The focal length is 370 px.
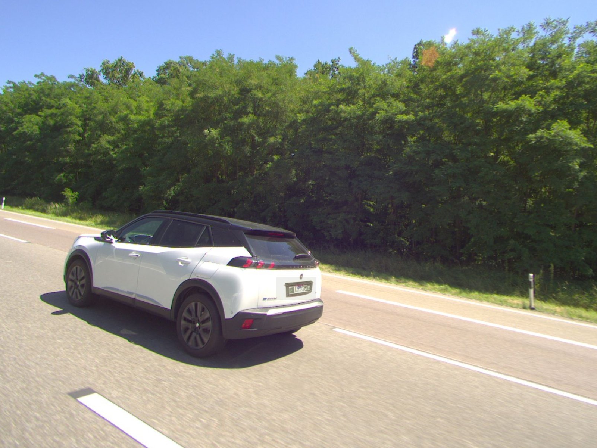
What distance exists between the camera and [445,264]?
20.4 meters

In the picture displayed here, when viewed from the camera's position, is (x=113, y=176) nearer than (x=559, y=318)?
No

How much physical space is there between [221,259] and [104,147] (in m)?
39.8

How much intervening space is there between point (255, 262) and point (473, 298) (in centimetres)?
1131

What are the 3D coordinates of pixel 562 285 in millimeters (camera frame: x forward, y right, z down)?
(15267, 11522, 2587)

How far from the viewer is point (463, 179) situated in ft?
63.8

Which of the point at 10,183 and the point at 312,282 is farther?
the point at 10,183

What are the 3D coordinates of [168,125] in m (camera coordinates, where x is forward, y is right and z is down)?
(31.34, -10.62, -7.76)

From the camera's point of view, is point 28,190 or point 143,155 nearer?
point 143,155

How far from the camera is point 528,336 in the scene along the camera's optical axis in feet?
23.9

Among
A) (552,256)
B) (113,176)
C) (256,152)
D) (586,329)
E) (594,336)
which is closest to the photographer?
(594,336)

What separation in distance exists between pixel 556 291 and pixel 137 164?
112ft

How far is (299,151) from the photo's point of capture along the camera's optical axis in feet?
73.7

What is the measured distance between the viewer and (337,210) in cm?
2322

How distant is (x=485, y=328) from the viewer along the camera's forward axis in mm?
7578

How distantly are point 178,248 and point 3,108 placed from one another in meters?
60.7

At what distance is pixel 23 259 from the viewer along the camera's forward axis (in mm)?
9489

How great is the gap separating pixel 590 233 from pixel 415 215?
26.4ft

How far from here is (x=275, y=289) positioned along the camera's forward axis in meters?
3.54

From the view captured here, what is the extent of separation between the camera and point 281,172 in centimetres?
2384

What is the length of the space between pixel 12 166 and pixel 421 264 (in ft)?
179

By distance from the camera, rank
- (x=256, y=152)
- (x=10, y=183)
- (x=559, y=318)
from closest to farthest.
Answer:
(x=559, y=318), (x=256, y=152), (x=10, y=183)

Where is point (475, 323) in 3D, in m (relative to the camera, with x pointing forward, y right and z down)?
(8.03, 4.02, 2.16)
